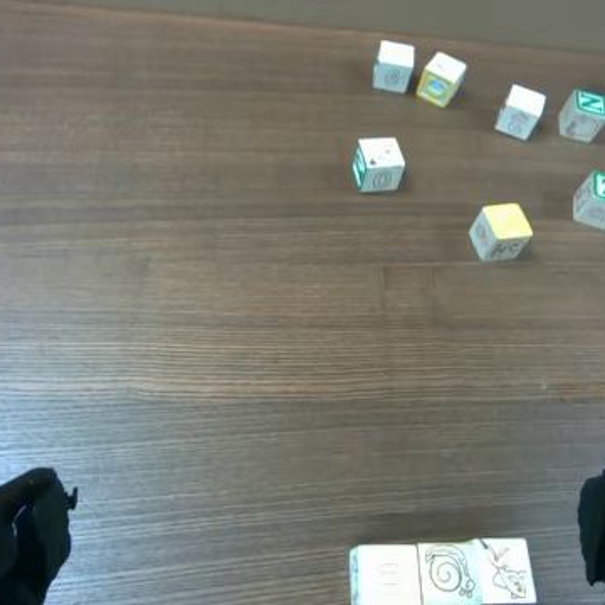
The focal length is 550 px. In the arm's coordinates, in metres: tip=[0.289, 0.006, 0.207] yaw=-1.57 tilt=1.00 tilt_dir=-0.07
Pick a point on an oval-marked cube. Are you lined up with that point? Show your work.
Oval-marked cube: pixel (602, 195)
Spot straight below the gripper: (276, 583)
Gap right in the picture: about 0.234 m
Gap up in the picture: about 0.273 m
Picture right, in the arm's axes = (cos(yaw), sin(yaw)) = (cos(-1.57), sin(-1.57)) = (0.001, -1.000)
Picture up, in the arm's axes = (-sin(yaw), cos(yaw)) = (1.000, 0.001)
Move = gap right * picture right + gap up * picture up = 0.234 * (0.001, -1.000) + 0.273 * (1.000, 0.001) = (0.273, -0.234) m
New position = tip + move = (0.289, 0.006) + (0.273, -0.234) = (0.562, -0.228) m
Length of the move = sqrt(0.273^2 + (-0.234)^2) = 0.360 m
Lined up (within 0.02 m)? 0.360 >= 0.02, so no
